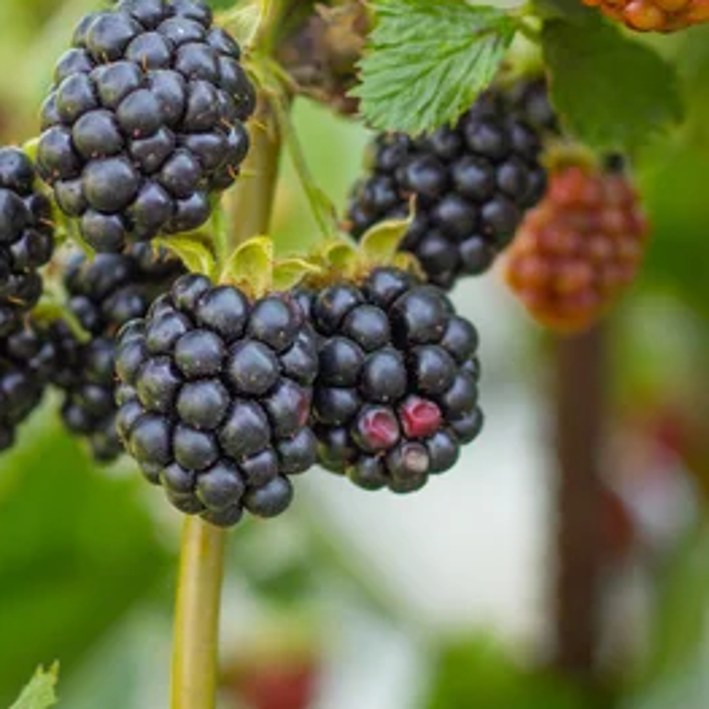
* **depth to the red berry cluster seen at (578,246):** 0.284m.
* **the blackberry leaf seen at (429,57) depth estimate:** 0.244m.
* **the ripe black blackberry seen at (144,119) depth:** 0.229m.
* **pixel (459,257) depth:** 0.258m.
